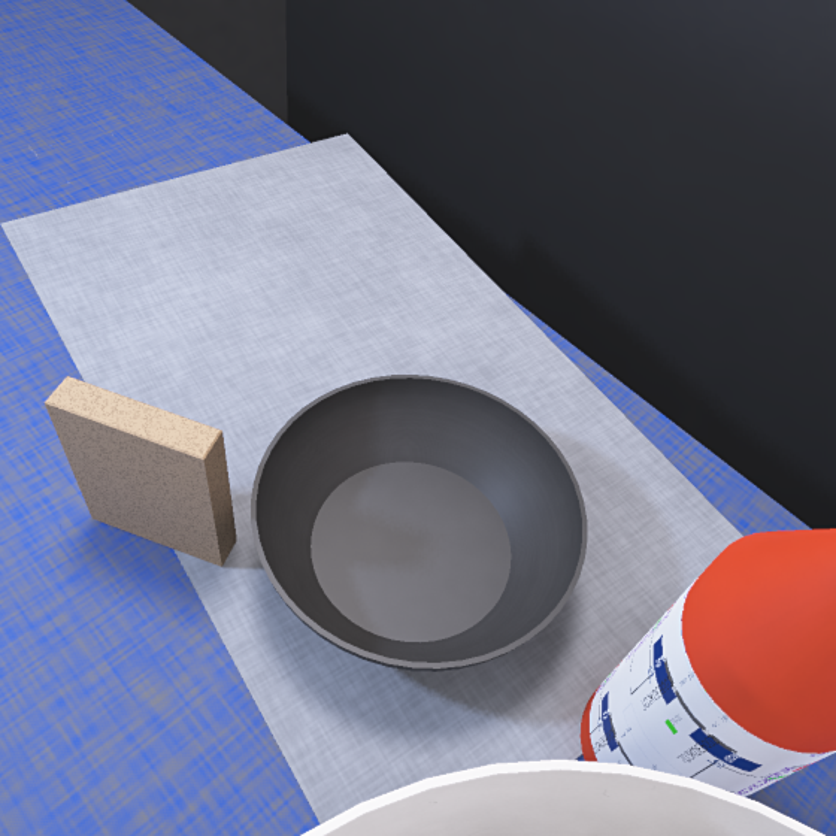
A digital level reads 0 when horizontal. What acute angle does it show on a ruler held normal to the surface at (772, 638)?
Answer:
About 28 deg
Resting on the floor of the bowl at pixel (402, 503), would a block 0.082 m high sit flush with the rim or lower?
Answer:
No
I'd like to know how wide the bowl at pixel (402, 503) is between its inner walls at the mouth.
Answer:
About 0.159 m
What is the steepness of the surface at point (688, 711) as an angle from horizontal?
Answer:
About 90 deg
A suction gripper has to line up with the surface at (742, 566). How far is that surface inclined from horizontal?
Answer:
About 62 deg
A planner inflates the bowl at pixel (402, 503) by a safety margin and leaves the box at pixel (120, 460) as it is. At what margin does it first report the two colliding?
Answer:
About 0.010 m
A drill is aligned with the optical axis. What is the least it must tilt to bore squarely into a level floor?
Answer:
About 39 deg
